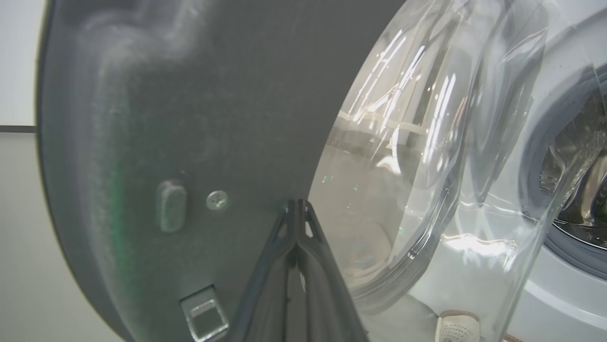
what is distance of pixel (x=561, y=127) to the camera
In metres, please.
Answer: 0.302 m
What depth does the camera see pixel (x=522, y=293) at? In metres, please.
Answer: 0.386 m
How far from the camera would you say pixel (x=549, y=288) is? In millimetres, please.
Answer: 359 mm
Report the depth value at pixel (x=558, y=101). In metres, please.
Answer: 0.294 m
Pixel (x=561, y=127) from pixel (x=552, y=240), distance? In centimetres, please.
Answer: 18.1 cm
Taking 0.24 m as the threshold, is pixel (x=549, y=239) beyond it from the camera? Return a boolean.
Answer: true
